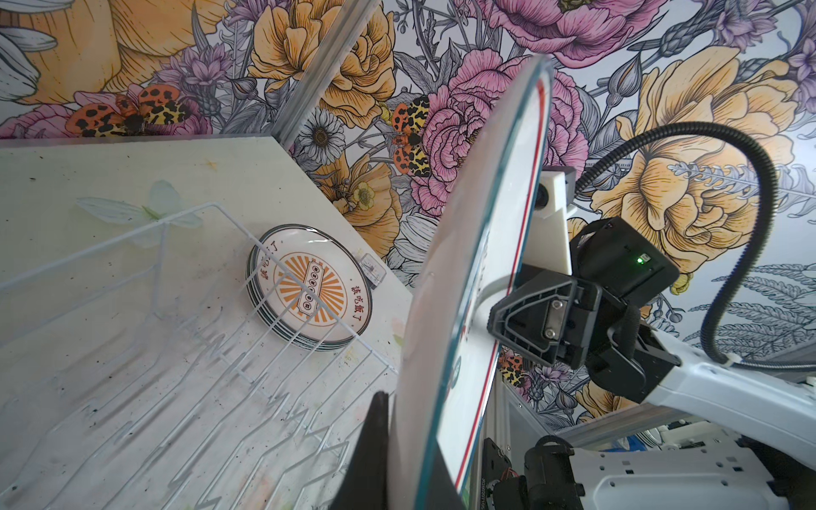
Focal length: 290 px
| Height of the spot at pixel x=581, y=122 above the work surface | 0.457 metres |
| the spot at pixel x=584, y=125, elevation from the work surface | 0.458 metres |
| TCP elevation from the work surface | 0.276 metres |
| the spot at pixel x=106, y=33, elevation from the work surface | 0.123 metres |
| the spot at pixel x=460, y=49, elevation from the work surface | 0.386 metres |
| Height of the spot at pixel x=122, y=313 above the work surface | 0.000 metres |
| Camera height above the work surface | 0.350 metres |
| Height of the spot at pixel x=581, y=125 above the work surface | 0.454 metres |
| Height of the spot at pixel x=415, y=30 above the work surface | 0.350 metres |
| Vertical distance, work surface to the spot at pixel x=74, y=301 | 0.000 metres |
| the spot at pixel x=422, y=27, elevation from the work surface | 0.362 metres |
